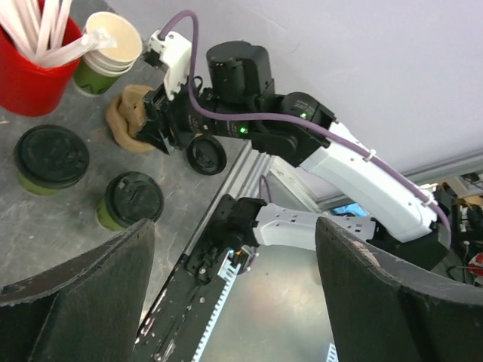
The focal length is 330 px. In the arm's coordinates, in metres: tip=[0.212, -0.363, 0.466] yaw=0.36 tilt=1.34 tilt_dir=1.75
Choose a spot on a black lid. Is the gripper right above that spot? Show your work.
Black lid: at (51, 150)
Going straight down, the gripper lands at: (51, 290)
Error right in the image ≈ -0.051 m
Error up in the image ≈ 0.168 m
Image right, in the arm's axes = (cos(yaw), sin(yaw)) = (cos(0.36), sin(0.36)) = (0.936, 0.352)
Image up, in the arm's axes = (-sin(yaw), cos(yaw)) = (-0.352, 0.936)
Move = error right · image right + error up · image up = -0.051 · (0.936, 0.352) + 0.168 · (-0.352, 0.936) = (-0.107, 0.139) m
Target = tip + move = (0.212, -0.363) + (-0.107, 0.139) = (0.105, -0.224) m
Length of the move = √((-0.107)² + 0.139²) = 0.175 m
Lined up (within 0.02 m)? 0.175 ≥ 0.02, so no
